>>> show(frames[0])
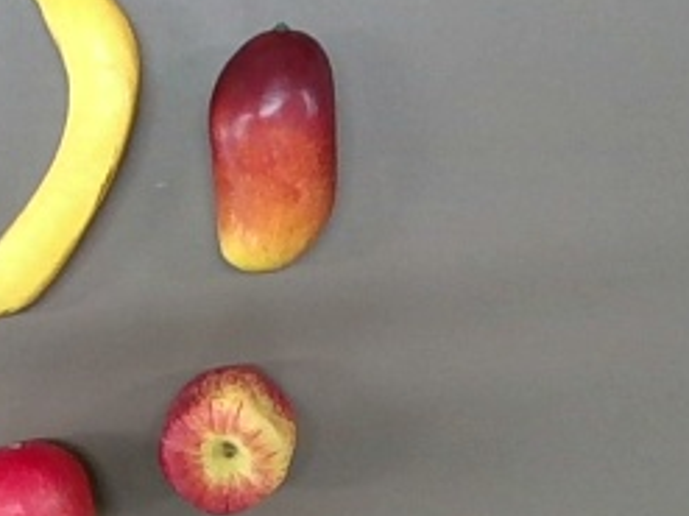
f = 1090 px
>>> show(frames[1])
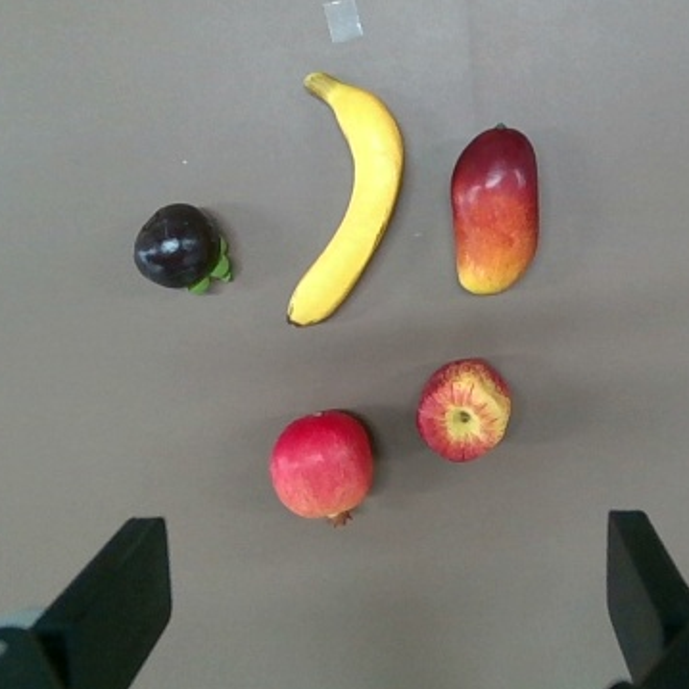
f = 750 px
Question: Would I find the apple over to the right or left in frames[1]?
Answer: right

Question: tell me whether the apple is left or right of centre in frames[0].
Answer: left

